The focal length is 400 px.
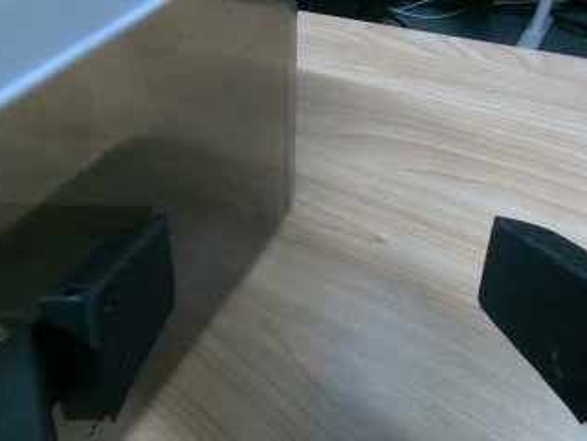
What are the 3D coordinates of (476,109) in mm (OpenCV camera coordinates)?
(105, -64, 231)

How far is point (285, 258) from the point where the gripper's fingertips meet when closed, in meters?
0.065

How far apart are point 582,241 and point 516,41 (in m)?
1.579

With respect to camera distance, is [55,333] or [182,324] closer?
[55,333]

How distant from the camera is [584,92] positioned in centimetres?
23.1

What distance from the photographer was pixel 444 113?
231 mm

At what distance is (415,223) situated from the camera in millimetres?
182

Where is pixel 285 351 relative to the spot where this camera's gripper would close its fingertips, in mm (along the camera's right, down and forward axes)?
(-10, 42, 36)

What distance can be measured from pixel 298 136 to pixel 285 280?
9.5 cm

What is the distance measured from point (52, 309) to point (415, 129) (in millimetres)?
204

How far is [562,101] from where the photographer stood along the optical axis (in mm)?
228

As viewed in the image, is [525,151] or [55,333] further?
[525,151]

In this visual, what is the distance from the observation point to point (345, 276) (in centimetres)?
16.7

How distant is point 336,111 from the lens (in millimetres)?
242

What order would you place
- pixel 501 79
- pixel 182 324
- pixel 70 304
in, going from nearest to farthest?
pixel 70 304 → pixel 182 324 → pixel 501 79

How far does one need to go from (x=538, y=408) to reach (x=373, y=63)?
0.223 metres

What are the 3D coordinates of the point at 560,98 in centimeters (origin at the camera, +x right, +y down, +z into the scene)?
(15.3, -7.0, 23.0)

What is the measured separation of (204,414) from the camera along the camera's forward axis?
137mm

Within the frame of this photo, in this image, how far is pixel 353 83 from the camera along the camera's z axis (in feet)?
0.851

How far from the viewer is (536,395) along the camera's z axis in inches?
5.17

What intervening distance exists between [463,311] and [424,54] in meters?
0.195

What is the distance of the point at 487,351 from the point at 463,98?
0.516 ft

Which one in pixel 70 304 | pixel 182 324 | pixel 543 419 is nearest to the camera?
pixel 70 304

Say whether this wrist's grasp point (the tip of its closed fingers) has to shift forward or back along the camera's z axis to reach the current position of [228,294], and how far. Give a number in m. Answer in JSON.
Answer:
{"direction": "forward", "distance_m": 0.054}

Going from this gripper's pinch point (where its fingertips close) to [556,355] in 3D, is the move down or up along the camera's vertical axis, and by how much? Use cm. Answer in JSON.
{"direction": "down", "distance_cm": 1.9}

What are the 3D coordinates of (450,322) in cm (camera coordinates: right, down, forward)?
(5.9, 3.8, 15.0)

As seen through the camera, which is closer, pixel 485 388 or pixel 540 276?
pixel 540 276
